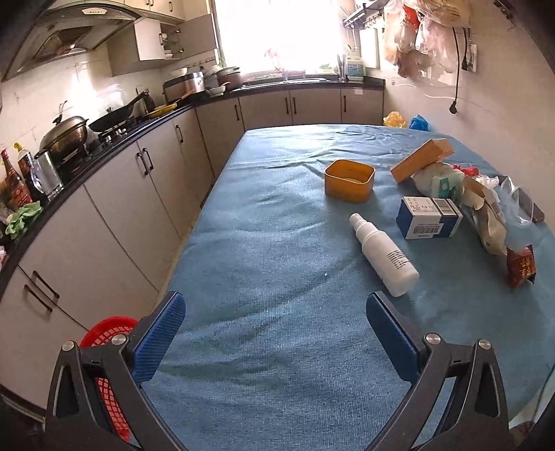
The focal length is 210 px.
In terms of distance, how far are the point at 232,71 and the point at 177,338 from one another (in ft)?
6.336

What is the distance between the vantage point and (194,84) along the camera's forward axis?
1235 millimetres

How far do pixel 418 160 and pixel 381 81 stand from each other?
1.457 m

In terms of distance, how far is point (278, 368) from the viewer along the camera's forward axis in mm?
129

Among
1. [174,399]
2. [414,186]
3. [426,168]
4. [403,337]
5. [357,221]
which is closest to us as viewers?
[403,337]

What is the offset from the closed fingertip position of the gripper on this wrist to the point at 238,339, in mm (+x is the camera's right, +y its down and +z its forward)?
(-29, 49, 17)

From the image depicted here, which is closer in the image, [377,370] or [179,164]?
[377,370]

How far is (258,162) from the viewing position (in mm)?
381

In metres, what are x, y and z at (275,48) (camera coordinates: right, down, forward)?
(-0.004, -1.593, 1.352)

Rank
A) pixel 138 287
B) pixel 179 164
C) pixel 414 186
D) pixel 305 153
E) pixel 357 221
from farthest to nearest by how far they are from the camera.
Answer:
1. pixel 179 164
2. pixel 138 287
3. pixel 305 153
4. pixel 414 186
5. pixel 357 221

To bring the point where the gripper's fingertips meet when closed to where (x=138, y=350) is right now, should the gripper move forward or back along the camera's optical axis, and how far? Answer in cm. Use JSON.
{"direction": "back", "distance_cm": 7.2}

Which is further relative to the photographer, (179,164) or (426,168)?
(179,164)

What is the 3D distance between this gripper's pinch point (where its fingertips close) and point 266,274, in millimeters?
63

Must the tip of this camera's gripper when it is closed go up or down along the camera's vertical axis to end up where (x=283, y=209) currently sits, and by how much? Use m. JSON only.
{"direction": "up", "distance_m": 0.062}

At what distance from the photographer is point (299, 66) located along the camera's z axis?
4.946ft

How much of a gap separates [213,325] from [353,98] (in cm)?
160.6

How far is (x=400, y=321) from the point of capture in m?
0.075

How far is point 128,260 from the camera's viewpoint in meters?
0.768

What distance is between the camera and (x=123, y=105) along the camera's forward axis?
112.4 cm

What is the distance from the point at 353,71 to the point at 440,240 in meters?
1.906

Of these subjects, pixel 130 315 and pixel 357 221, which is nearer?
pixel 357 221

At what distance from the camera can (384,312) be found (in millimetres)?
85

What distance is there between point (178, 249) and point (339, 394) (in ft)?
4.157

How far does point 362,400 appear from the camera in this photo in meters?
0.101

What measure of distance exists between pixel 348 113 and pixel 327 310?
1.550 m

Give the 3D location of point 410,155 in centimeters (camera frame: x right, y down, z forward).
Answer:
(19.0, -10.7, 24.6)

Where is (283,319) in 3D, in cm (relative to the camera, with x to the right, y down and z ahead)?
(0.5, 6.9, 15.8)
